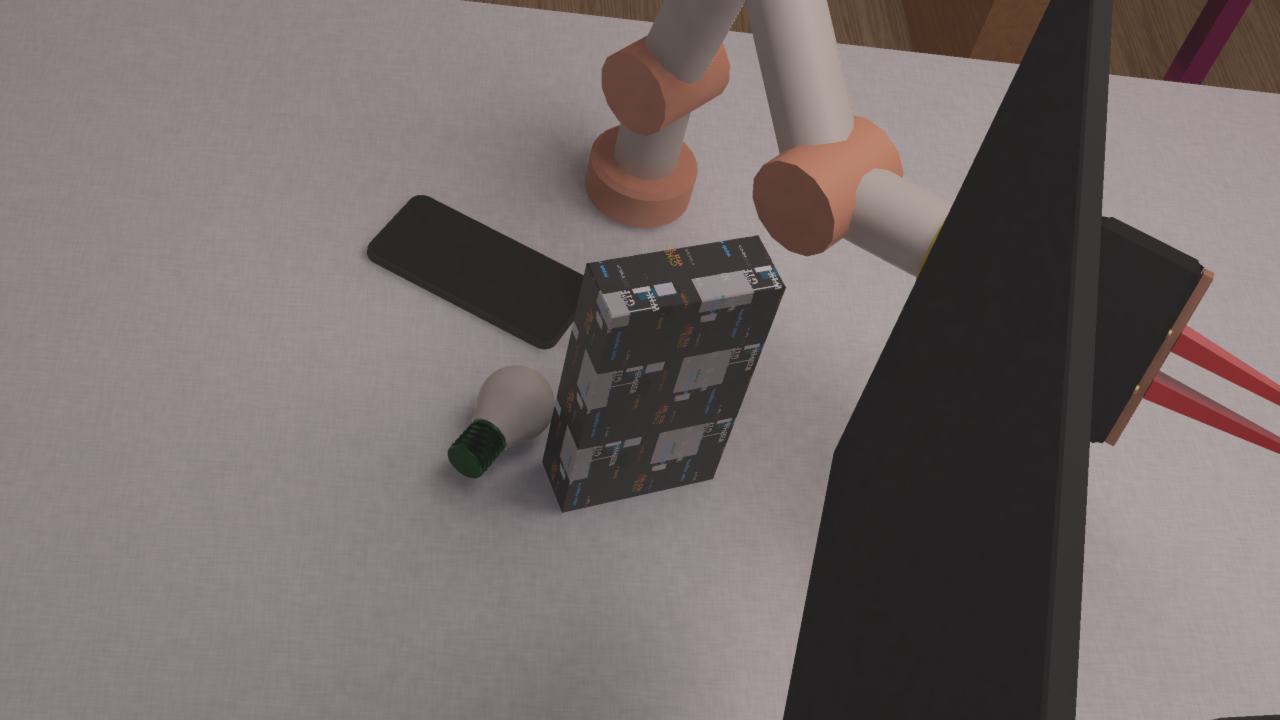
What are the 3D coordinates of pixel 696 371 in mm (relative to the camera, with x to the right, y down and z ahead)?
(31, 6, 848)

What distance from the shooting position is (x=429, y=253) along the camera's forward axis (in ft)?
3.347

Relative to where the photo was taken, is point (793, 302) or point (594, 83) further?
point (594, 83)

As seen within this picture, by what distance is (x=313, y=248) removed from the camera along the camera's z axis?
1016 mm

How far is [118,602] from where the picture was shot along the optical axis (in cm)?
83.5

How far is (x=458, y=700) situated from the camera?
0.835 m

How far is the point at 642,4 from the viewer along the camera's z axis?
225.8 cm

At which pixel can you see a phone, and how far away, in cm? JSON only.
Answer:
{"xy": [479, 270], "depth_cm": 101.9}

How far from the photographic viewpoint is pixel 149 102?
107.2cm

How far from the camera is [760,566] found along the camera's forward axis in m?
0.923

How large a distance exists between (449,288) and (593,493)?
18.3 cm

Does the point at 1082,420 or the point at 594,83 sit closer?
the point at 1082,420

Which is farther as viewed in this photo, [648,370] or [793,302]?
[793,302]

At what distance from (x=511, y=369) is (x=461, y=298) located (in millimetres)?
96

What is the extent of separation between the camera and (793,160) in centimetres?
83.5

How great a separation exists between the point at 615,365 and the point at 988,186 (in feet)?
0.894

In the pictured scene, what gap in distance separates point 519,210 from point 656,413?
0.261 metres

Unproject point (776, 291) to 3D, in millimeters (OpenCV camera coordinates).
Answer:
(73, -36, 814)
